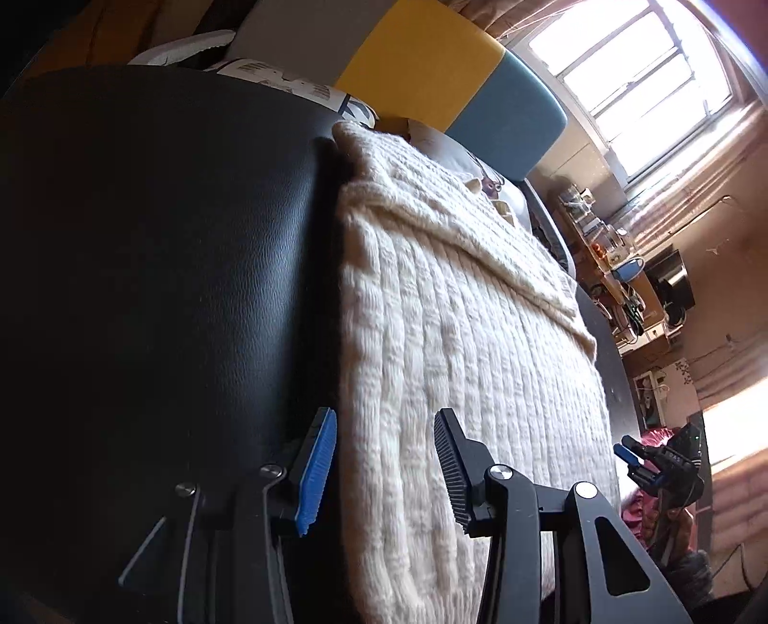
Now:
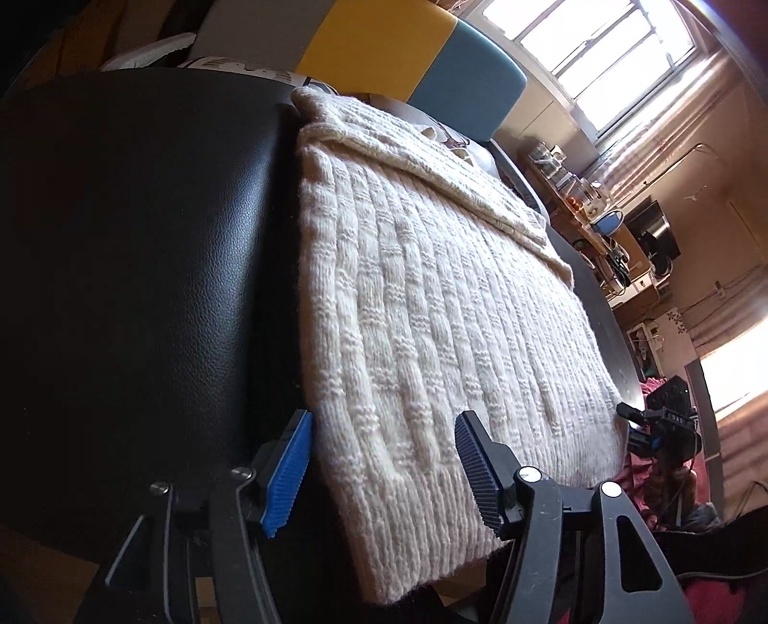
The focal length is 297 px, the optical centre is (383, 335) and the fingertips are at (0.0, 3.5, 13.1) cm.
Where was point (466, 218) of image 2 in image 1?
[506, 297]
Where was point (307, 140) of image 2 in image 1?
[351, 202]
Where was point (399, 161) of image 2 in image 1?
[448, 233]
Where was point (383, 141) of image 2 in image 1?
[433, 207]
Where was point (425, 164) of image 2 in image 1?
[474, 237]
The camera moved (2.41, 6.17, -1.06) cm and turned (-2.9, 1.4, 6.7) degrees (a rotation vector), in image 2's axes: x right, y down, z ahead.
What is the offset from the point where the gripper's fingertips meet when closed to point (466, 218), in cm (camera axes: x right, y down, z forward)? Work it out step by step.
Same point in image 1: (506, 297)
Lens distortion: too large to triangulate
Depth by eye ≈ 29.9 cm
Right of the camera ≈ 9.2 cm
Down from the camera ≈ -12.9 cm
Offset = (right, down, depth) − fingertips = (9.2, -12.9, 29.9) − (0.0, 3.5, 13.1) = (9.2, -16.4, 16.8) cm
Between the fingers? no
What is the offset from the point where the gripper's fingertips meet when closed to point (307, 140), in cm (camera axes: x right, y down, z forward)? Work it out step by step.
Same point in image 1: (351, 202)
Lens distortion: too large to triangulate
Depth by eye ≈ 20.3 cm
Right of the camera ≈ -6.3 cm
Down from the camera ≈ -16.3 cm
Offset = (right, down, depth) − fingertips = (-6.3, -16.3, 20.3) − (0.0, 3.5, 13.1) = (-6.3, -19.8, 7.2) cm
Between the fingers? no
